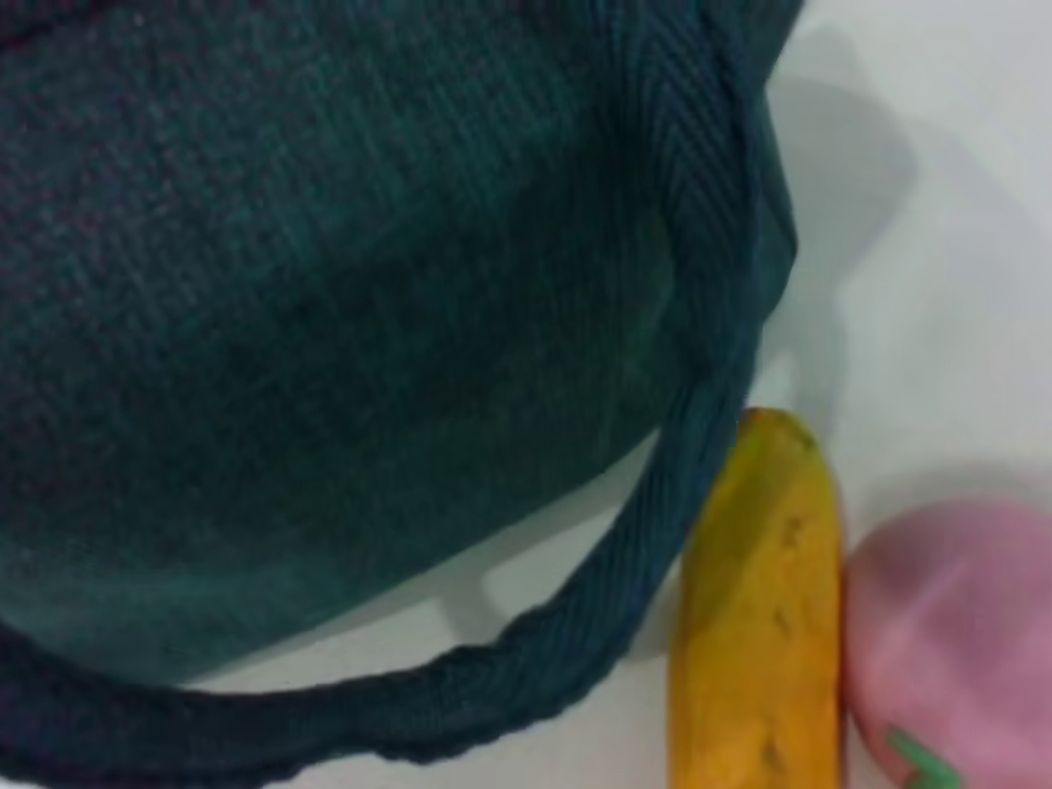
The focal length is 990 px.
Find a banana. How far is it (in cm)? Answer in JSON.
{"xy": [756, 625], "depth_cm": 21.9}
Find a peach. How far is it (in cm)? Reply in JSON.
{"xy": [954, 643], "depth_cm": 20.3}
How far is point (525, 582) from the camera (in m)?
0.252
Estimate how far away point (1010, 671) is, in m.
0.197
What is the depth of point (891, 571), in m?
0.216
